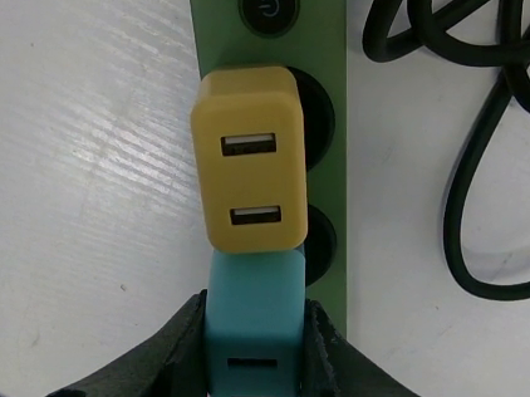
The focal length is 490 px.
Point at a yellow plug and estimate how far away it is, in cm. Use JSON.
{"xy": [246, 114], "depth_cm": 10.9}
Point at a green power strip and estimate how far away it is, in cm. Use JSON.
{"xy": [269, 3], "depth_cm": 14.1}
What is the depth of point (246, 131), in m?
0.111
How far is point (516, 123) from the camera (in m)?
0.194
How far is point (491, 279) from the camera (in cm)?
22.9
